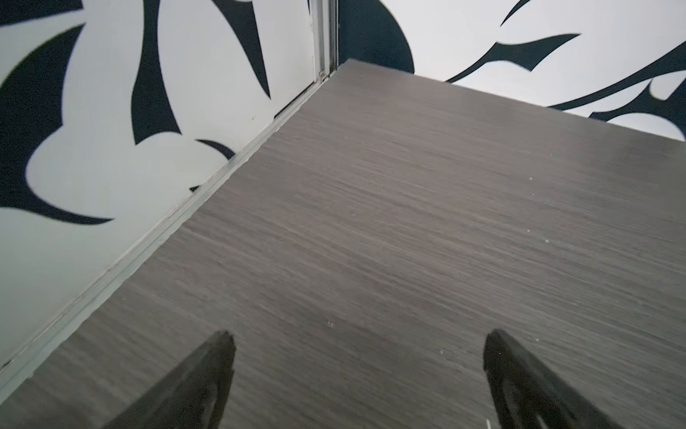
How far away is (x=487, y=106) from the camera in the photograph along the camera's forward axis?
0.34 m

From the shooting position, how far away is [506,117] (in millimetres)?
327

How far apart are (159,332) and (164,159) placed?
0.535ft

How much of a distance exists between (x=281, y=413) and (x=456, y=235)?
0.17 m

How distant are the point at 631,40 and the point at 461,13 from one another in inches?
8.18

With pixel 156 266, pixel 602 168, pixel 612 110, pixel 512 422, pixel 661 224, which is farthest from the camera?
pixel 612 110

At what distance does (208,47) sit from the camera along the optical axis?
0.27 meters

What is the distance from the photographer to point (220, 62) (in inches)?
11.21

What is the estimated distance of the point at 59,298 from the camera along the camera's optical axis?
0.23 m

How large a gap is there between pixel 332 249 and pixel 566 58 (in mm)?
401

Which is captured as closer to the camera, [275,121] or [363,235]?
[363,235]

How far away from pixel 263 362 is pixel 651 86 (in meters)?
0.53

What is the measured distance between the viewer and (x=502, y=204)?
23.9 cm

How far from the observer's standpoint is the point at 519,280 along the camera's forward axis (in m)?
0.19

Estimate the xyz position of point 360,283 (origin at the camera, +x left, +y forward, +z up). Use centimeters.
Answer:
(-1.3, 19.2, -4.6)

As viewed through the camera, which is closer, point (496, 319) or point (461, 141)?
point (496, 319)

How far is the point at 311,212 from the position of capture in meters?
0.23

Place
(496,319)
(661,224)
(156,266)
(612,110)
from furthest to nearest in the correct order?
(612,110) > (661,224) > (156,266) > (496,319)

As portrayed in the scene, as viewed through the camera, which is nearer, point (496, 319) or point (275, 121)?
point (496, 319)

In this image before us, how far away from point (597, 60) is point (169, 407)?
1.666 feet

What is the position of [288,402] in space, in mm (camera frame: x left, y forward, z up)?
(29, 152, -95)

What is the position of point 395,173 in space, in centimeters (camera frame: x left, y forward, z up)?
(-5.5, 26.3, 4.0)

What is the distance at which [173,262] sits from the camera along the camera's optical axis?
0.20m
